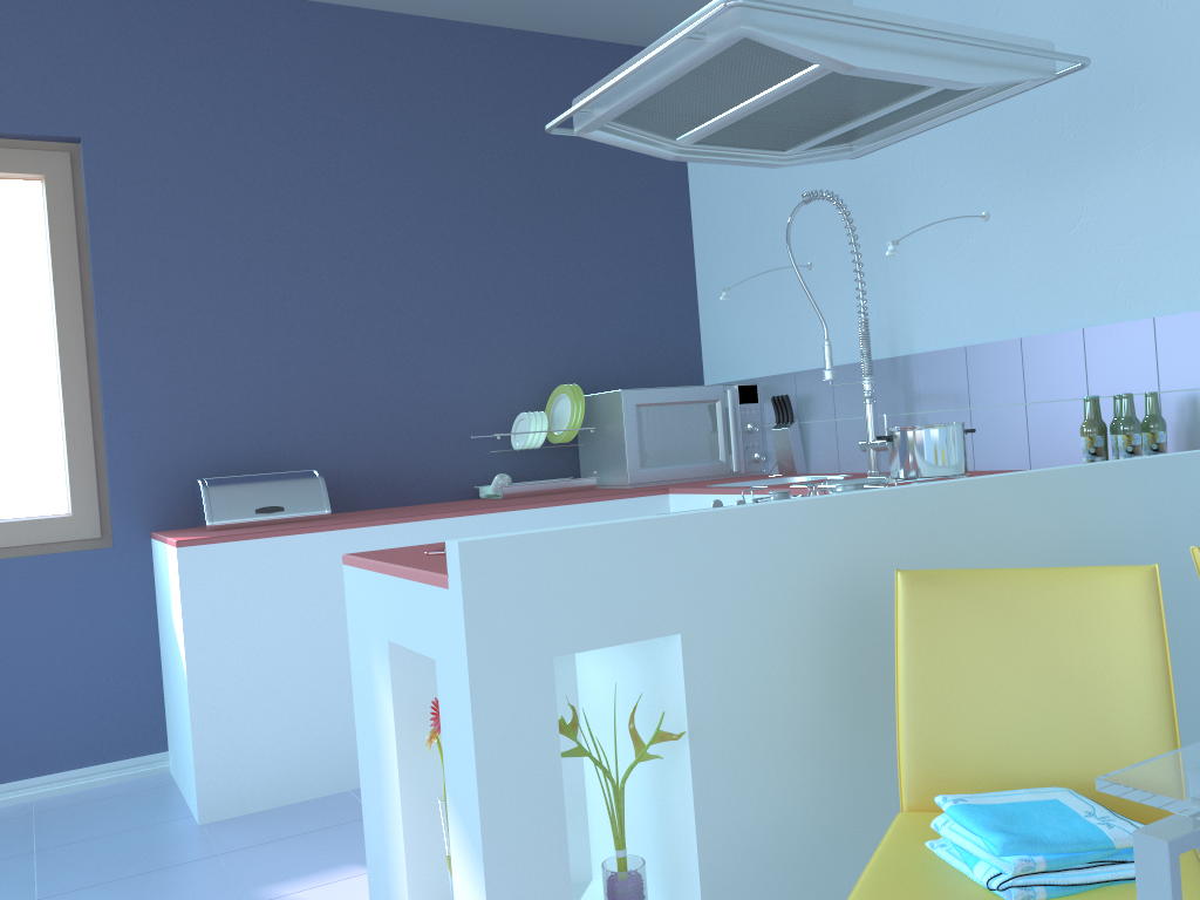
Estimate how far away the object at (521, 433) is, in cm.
371.5
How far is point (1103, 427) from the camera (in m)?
2.506
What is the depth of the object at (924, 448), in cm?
214.6
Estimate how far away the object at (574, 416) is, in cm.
382.6
